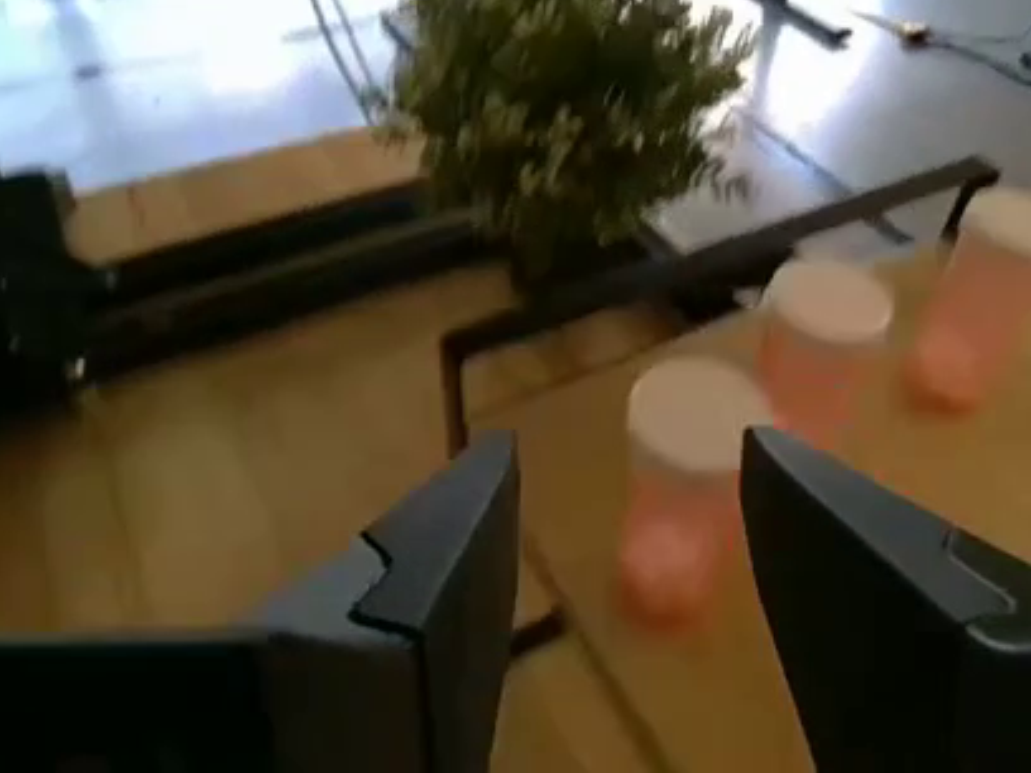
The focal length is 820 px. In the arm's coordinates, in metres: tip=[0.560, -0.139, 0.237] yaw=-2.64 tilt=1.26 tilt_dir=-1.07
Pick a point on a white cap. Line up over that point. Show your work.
White cap: pixel (698, 402)
Spot straight below the gripper: below the image
Gap right in the image ≈ 0.014 m
Gap up in the image ≈ 0.037 m
Image right, in the arm's axes = (cos(yaw), sin(yaw)) = (cos(-2.64), sin(-2.64)) = (-0.877, -0.481)
Image up, in the arm's axes = (-sin(yaw), cos(yaw)) = (0.481, -0.877)
Move = gap right · image right + gap up · image up = 0.014 · (-0.877, -0.481) + 0.037 · (0.481, -0.877) = (0.006, -0.039) m
New position = tip + move = (0.560, -0.139) + (0.006, -0.039) = (0.566, -0.178) m
Distance to move = √(0.006² + (-0.039)²) = 0.039 m
Lined up to begin with (within 0.02 m)? 0.039 ≥ 0.02, so no
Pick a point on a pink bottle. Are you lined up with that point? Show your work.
Pink bottle: pixel (1019, 231)
Spot straight below the gripper: below the image
Gap right in the image ≈ 0.099 m
Gap up in the image ≈ 0.096 m
Image right, in the arm's axes = (cos(yaw), sin(yaw)) = (cos(-2.64), sin(-2.64)) = (-0.877, -0.481)
Image up, in the arm's axes = (-sin(yaw), cos(yaw)) = (0.481, -0.877)
Move = gap right · image right + gap up · image up = 0.099 · (-0.877, -0.481) + 0.096 · (0.481, -0.877) = (-0.041, -0.132) m
New position = tip + move = (0.560, -0.139) + (-0.041, -0.132) = (0.519, -0.271) m
Distance to move = √((-0.041)² + (-0.132)²) = 0.138 m
Lined up (within 0.02 m)? 0.138 ≥ 0.02, so no
